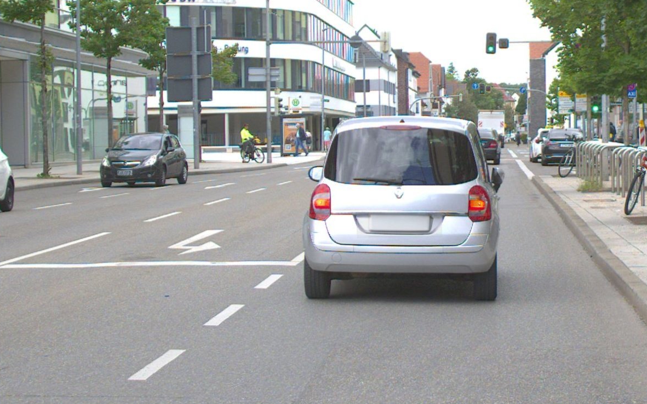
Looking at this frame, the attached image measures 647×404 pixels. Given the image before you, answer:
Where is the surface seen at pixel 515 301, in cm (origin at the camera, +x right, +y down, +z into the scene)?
(160, 82, 1560)

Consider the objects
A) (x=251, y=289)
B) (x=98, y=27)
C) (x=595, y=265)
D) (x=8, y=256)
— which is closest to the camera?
(x=251, y=289)

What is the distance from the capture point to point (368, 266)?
15187mm

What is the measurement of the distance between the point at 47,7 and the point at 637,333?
44570mm

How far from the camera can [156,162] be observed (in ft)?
164

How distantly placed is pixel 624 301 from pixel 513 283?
1.92 metres

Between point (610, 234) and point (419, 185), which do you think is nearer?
point (419, 185)

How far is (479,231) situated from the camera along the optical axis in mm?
15083

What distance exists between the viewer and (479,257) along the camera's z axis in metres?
15.0

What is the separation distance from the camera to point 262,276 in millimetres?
17652

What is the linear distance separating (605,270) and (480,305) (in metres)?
3.85

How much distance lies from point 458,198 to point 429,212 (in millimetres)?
296

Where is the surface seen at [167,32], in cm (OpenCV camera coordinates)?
(-535, -579, 6464)

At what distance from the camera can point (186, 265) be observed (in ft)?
62.2

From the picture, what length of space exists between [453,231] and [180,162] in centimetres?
3581

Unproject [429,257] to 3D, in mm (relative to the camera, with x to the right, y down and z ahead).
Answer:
(848, 437, 15048)

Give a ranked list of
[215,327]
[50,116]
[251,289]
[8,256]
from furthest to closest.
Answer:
[50,116], [8,256], [251,289], [215,327]

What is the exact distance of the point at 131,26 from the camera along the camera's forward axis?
66.0m

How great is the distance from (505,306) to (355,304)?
1.23 metres

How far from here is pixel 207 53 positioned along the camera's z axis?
70685 millimetres

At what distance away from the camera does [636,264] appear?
17987mm

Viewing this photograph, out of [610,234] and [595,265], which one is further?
[610,234]

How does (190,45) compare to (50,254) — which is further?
(190,45)
